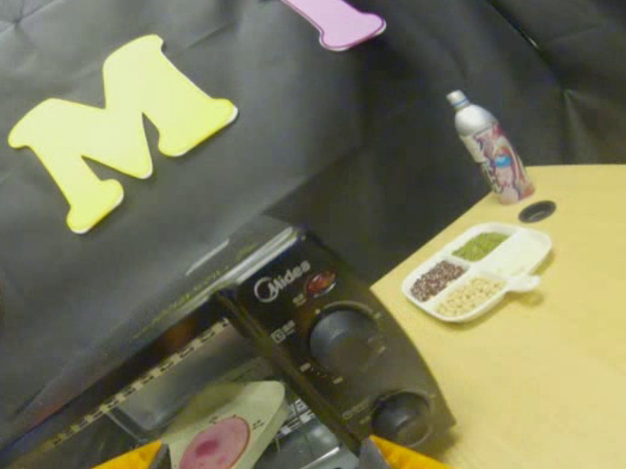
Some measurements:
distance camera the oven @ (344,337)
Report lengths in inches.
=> 6.9 inches.
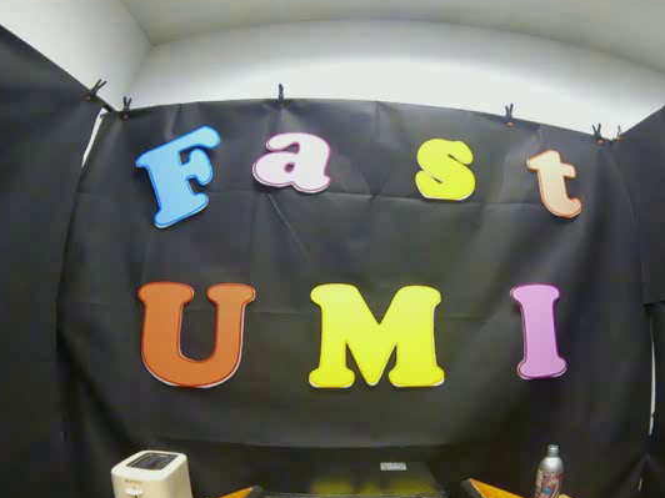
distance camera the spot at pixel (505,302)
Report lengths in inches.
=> 38.8 inches.
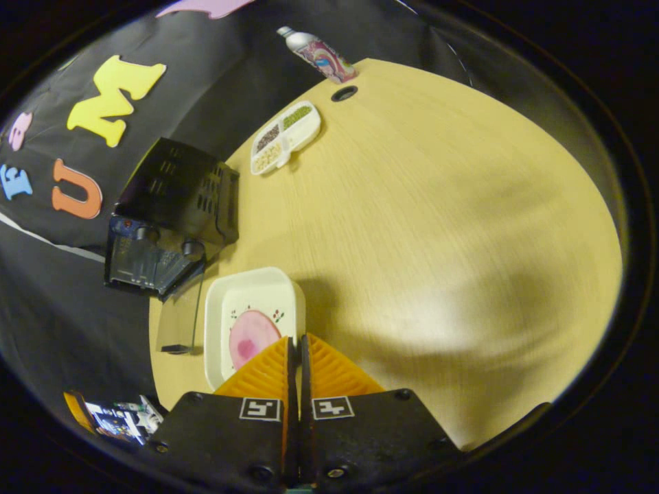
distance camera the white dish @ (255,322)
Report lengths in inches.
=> 7.1 inches.
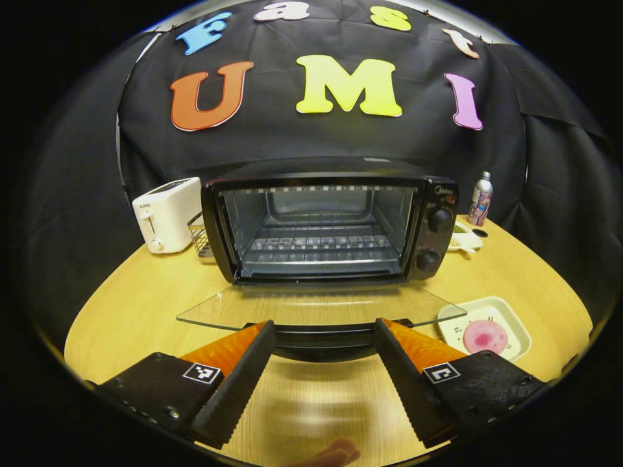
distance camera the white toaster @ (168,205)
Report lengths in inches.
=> 14.1 inches.
